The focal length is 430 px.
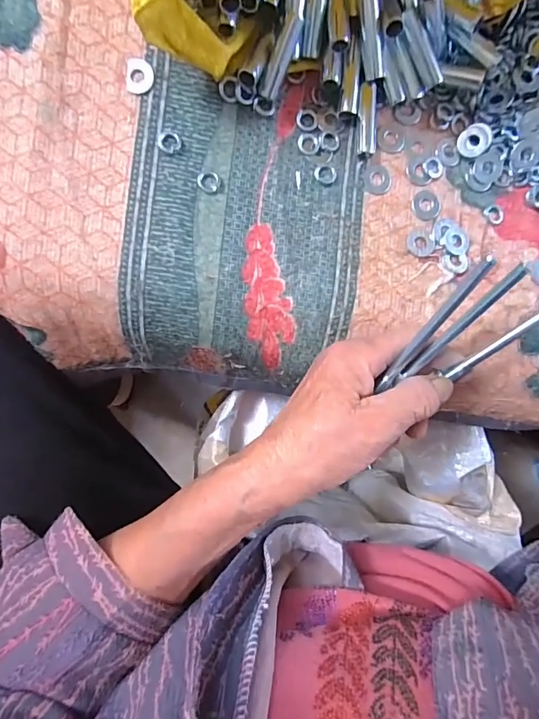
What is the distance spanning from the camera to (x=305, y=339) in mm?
272

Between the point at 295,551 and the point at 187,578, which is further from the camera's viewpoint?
the point at 295,551

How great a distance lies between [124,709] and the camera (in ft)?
0.691

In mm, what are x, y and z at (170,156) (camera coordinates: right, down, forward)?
(-58, -119, 250)

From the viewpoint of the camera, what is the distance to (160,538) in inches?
8.93

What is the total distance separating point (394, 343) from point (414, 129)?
152 millimetres

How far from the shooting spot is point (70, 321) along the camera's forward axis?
266mm

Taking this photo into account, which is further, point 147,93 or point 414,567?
point 414,567

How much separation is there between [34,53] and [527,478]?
0.959 meters

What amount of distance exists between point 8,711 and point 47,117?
0.304 m

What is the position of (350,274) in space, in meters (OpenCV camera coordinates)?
(0.050, -0.053, 0.265)

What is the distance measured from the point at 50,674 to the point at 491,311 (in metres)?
0.321

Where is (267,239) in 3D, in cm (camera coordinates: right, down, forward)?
(-0.1, -7.3, 26.1)

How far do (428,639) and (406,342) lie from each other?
0.557 feet

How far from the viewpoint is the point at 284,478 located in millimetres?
217

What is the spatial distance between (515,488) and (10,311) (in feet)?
2.992

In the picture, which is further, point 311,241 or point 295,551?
point 295,551

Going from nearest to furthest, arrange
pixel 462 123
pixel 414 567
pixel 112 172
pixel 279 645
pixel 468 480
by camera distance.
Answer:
pixel 279 645
pixel 112 172
pixel 462 123
pixel 414 567
pixel 468 480

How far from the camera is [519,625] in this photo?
0.232 metres

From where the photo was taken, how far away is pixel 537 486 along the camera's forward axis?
0.828m

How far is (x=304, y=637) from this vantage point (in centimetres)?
22.9

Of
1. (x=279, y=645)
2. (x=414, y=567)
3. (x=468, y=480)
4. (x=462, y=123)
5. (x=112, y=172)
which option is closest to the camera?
(x=279, y=645)

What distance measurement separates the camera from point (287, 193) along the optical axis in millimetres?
264
